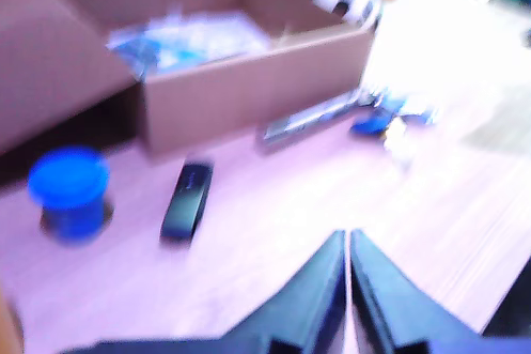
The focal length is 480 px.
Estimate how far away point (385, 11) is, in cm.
63.3
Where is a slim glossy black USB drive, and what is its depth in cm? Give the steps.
Position in the image: (187, 200)
Endpoints: (172, 197), (203, 208)
Apparent size = sqrt((203 - 172)^2 + (208 - 197)^2) = 33 px
Physical size: about 2.0 cm
Distance = focal length * physical size / apparent size = 480 * 2.0 / 33 = 29.1 cm
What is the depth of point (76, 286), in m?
0.239
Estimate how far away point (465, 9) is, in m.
0.693
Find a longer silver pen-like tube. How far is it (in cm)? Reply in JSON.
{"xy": [313, 116], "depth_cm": 37.5}
